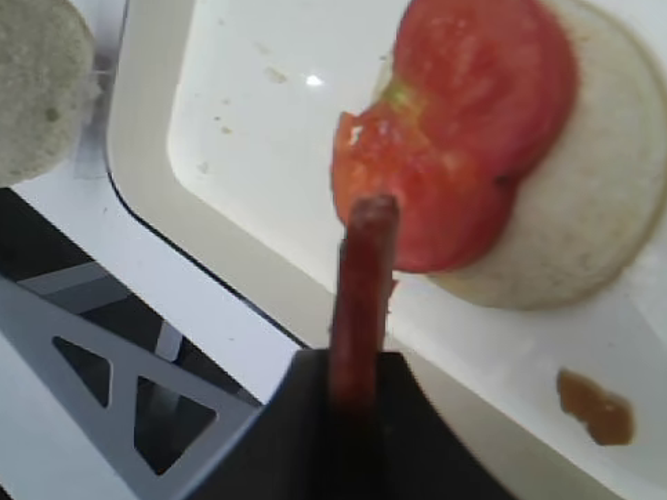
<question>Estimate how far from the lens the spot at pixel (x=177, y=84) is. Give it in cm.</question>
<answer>Roughly 27.5 centimeters.</answer>
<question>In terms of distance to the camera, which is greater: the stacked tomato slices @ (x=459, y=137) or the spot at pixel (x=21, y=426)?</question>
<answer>The spot at pixel (x=21, y=426).</answer>
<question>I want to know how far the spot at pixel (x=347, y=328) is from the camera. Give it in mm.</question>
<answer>100 millimeters or so.</answer>
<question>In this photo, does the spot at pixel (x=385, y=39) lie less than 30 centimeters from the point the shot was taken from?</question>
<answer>Yes.</answer>
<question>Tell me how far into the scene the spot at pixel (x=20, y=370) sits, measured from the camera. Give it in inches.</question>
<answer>Around 15.9 inches.</answer>
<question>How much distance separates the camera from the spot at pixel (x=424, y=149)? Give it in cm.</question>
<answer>Close to 19.2 centimeters.</answer>
